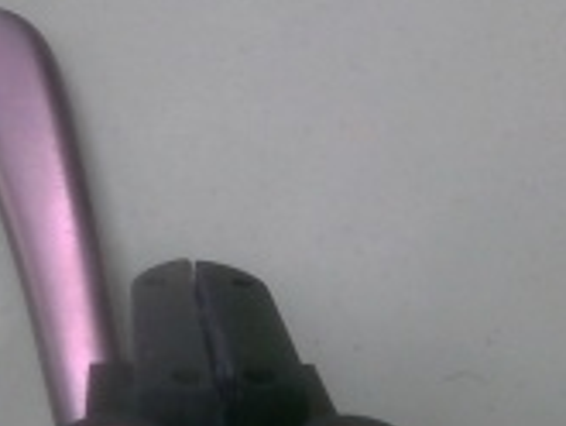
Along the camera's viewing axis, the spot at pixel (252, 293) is 9.3 cm out.
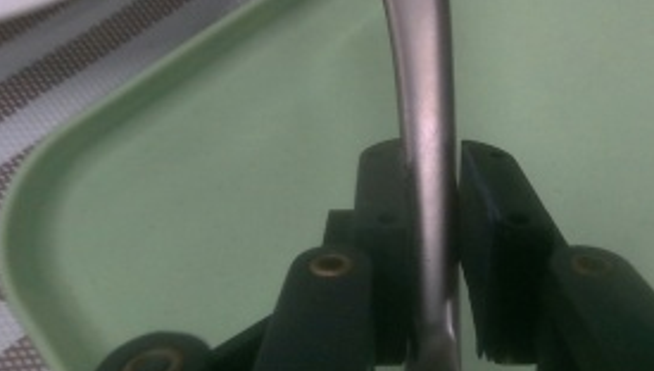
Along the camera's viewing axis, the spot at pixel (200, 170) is 15.4 cm out.
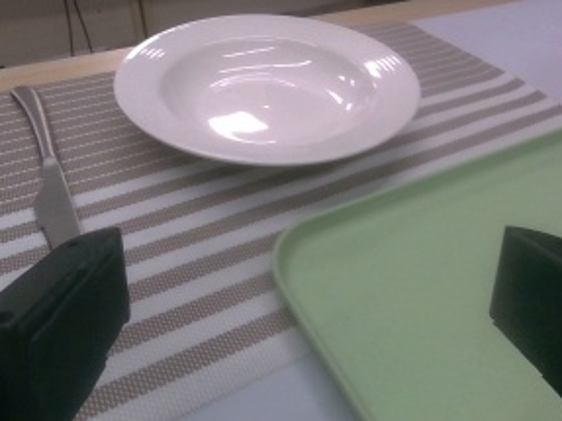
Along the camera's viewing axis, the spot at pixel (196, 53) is 34.1 cm out.
